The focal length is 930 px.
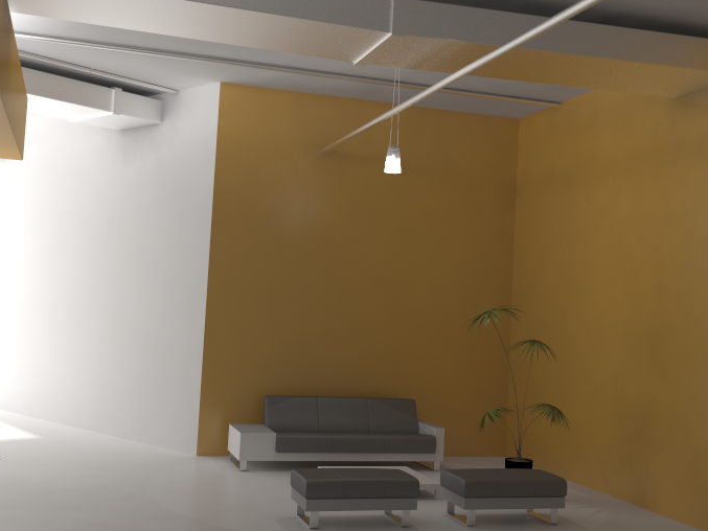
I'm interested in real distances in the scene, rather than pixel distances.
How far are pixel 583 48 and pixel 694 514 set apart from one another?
436 centimetres

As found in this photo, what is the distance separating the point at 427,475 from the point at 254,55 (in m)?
5.05

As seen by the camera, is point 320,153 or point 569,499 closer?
point 569,499

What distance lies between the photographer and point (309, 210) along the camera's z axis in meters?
11.5

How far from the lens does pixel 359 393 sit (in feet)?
38.2

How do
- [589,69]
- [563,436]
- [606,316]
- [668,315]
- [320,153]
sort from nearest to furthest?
[589,69] < [668,315] < [606,316] < [563,436] < [320,153]

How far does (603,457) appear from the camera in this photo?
1002 cm

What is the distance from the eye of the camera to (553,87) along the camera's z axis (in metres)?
10.6

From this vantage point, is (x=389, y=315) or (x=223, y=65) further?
(x=389, y=315)

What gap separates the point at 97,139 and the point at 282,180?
128 inches

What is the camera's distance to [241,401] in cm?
1122

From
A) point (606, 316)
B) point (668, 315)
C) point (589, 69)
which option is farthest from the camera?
point (606, 316)

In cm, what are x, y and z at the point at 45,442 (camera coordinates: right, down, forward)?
(-378, 217, 1144)

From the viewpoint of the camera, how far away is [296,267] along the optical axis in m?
11.5

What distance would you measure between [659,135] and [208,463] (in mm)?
6060

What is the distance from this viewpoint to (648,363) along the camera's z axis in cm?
935

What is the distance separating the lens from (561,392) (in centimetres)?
1096

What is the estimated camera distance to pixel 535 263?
38.5 feet

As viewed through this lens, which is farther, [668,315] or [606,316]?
[606,316]

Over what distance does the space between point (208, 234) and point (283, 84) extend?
6.68ft

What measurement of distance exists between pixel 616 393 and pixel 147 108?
264 inches

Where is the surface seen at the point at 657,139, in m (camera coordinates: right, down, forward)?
(3.10, -1.29, 9.43)

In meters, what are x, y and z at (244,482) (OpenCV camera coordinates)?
(-1.13, 2.22, 9.57)
